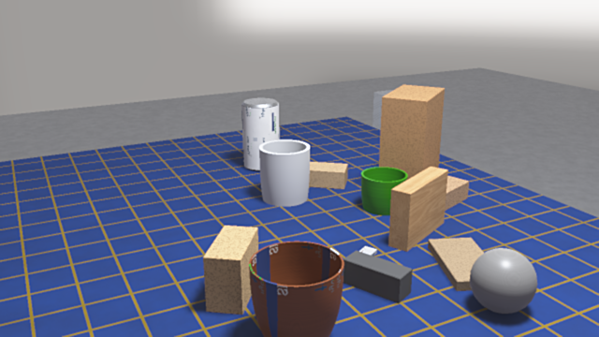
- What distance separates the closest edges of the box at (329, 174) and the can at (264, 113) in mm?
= 71
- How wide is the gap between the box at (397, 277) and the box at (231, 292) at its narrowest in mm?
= 97
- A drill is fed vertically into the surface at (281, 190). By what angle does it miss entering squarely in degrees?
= 86
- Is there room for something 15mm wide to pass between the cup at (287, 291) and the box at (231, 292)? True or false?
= True
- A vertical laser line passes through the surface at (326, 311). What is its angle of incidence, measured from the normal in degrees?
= 85
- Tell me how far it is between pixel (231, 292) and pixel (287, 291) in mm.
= 114
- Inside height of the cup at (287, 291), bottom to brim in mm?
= 78
